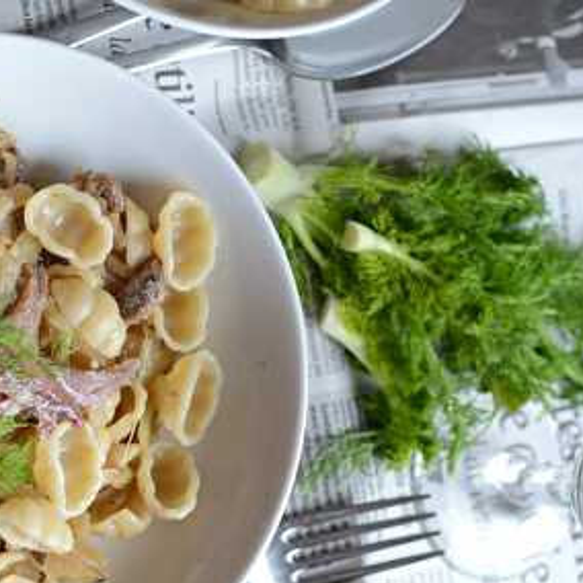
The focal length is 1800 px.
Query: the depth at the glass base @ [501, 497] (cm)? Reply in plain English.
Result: The distance between the lens and the glass base @ [501, 497] is 61.2 cm.
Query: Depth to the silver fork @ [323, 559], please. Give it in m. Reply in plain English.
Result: Measured from the camera, the silver fork @ [323, 559] is 0.571 m away.
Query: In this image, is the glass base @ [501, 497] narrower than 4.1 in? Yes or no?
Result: Yes
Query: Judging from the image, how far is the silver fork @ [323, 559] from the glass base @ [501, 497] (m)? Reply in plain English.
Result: distance from the silver fork @ [323, 559] to the glass base @ [501, 497] is roughly 0.079 m
